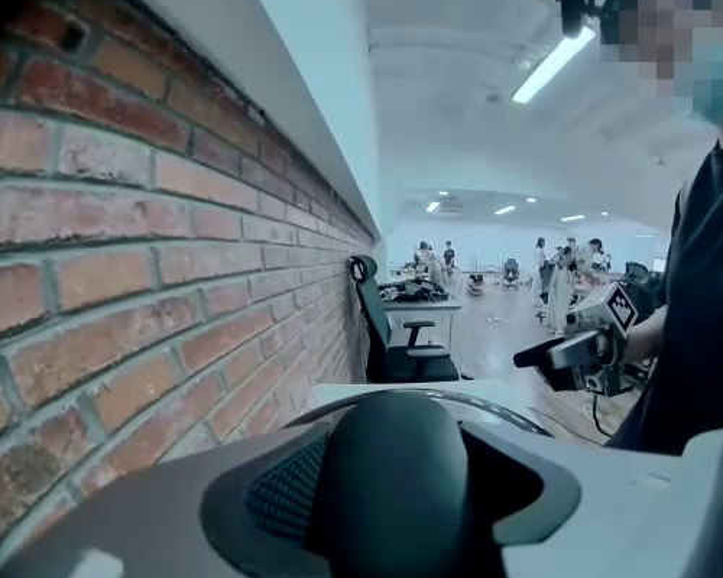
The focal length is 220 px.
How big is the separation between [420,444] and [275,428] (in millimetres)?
455

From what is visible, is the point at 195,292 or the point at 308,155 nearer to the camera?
the point at 195,292

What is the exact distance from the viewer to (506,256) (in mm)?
4225

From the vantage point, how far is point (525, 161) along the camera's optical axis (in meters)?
2.152

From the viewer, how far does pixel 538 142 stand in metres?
1.976

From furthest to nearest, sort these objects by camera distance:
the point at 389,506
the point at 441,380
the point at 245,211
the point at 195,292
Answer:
1. the point at 441,380
2. the point at 245,211
3. the point at 195,292
4. the point at 389,506

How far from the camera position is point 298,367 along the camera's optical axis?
567 mm

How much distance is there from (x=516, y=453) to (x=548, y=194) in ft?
11.774

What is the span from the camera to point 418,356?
1166mm

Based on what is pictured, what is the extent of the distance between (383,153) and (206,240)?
281.3cm

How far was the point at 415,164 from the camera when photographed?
99.85 inches

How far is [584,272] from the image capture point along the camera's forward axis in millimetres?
2212

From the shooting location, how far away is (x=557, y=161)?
6.607 feet

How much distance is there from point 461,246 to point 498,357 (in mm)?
2833

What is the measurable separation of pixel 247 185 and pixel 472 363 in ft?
8.637

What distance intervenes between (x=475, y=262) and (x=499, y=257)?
1.891 feet

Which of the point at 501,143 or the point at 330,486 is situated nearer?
the point at 330,486

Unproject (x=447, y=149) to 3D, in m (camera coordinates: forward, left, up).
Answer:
(2.349, -0.989, 1.740)

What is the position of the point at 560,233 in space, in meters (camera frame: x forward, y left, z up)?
(3.539, -4.167, 1.347)

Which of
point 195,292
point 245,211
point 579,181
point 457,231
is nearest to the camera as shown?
point 195,292

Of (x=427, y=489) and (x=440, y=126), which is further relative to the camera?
(x=440, y=126)

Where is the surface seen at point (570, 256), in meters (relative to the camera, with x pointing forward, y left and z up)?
(2.322, -2.956, 0.574)

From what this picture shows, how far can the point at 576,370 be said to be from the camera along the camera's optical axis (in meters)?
0.220
